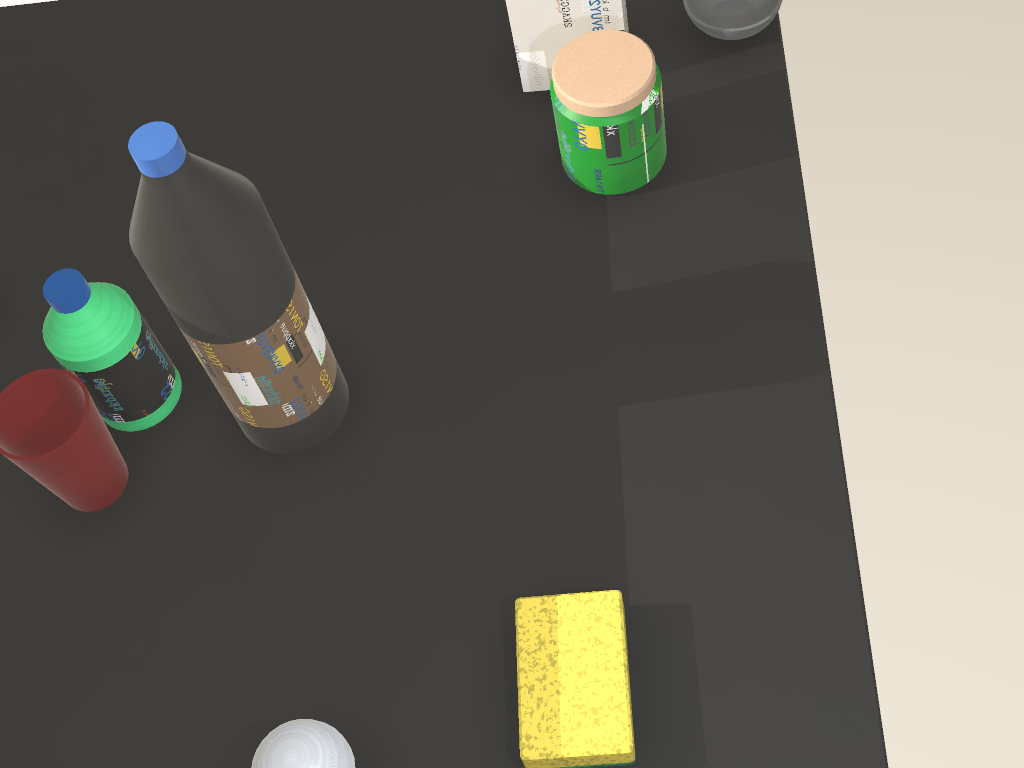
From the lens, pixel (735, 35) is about 121.8 cm away.
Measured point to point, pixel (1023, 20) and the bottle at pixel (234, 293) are 165.3 cm apart.
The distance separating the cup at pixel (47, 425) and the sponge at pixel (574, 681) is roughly 44.1 cm.
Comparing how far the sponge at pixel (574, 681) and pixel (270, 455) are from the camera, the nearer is the sponge at pixel (574, 681).
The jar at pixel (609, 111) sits 109.3 cm from the camera.
